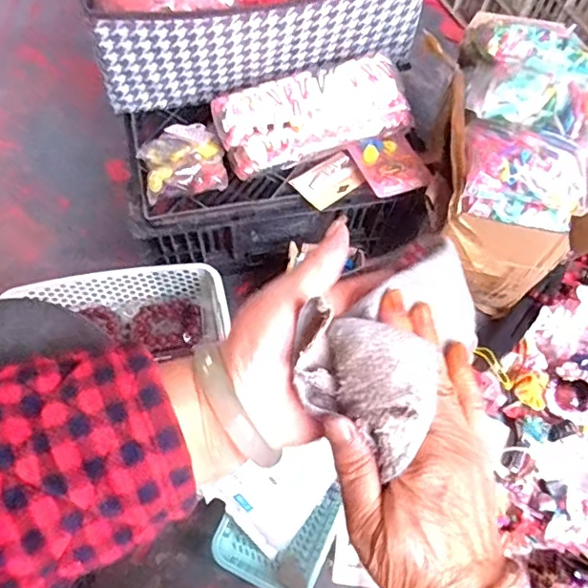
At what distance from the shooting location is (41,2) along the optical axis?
1.08m

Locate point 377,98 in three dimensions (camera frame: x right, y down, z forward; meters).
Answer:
(0.100, -0.234, 0.680)

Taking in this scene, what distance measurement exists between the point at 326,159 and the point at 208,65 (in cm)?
18.4

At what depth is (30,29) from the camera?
1065 mm

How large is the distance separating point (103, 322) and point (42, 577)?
582 mm

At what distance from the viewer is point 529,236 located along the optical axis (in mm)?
639

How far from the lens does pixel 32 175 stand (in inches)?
36.60

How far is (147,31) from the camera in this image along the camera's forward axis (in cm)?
59.9

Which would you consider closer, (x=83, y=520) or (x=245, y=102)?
(x=83, y=520)

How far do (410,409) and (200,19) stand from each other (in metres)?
0.50

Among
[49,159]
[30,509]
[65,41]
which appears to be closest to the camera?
[30,509]

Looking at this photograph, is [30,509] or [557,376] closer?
[30,509]

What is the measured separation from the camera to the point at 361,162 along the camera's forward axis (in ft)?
2.37

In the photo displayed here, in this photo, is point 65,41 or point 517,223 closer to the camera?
point 517,223

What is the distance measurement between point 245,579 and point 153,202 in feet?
1.53

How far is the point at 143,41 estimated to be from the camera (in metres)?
0.61

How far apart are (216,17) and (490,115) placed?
312 mm

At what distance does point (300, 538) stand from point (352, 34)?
2.081ft

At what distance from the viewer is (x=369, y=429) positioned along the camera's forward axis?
275mm

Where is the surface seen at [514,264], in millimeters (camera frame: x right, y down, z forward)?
(267, -35, 685)

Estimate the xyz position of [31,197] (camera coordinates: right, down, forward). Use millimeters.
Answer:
(-429, -158, 925)

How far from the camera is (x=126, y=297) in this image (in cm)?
80.6

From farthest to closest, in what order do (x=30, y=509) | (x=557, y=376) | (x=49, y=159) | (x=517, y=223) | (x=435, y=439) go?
(x=49, y=159)
(x=557, y=376)
(x=517, y=223)
(x=435, y=439)
(x=30, y=509)
